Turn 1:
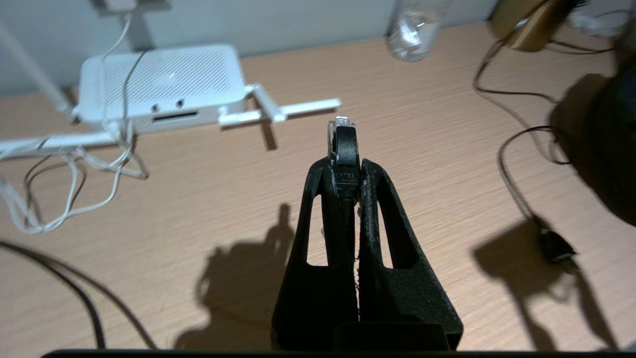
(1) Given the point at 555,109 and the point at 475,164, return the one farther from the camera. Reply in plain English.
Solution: Looks like the point at 555,109.
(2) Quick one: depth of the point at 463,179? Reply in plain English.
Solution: Maybe 0.428 m.
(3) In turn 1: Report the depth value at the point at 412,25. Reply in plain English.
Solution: Depth: 0.485 m.
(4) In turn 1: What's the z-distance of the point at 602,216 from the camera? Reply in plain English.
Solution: It's roughly 0.413 m from the lens.
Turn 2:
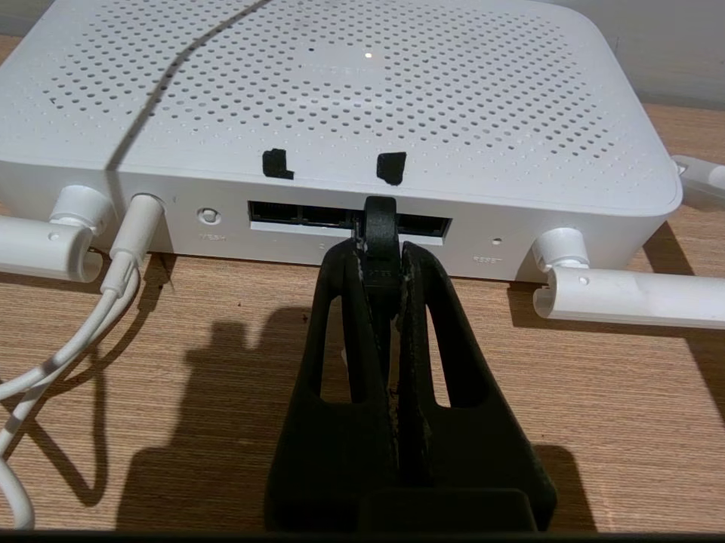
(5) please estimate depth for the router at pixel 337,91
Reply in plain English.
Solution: Depth: 0.162 m.
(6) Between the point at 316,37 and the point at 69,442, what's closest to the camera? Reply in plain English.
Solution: Pretty sure it's the point at 69,442.
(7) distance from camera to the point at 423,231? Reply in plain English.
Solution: Depth: 0.159 m.
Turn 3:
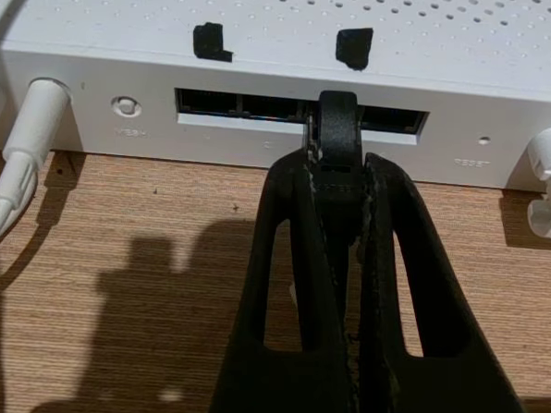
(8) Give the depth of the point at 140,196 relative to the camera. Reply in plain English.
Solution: About 0.166 m from the camera.
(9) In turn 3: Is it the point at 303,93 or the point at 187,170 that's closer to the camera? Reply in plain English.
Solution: That would be the point at 303,93.
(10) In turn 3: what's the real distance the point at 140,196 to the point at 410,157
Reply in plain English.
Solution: My estimate is 0.074 m.
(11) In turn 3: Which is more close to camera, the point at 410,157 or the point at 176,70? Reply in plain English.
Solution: That's the point at 176,70.
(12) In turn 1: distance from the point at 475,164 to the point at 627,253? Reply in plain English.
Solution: Close to 0.202 m.
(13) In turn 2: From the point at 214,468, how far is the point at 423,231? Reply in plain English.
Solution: I get 0.094 m.
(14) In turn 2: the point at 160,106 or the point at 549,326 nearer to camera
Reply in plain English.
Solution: The closer one is the point at 160,106.
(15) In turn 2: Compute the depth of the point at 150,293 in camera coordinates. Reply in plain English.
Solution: About 0.161 m.
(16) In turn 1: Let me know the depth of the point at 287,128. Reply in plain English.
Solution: Maybe 0.453 m.
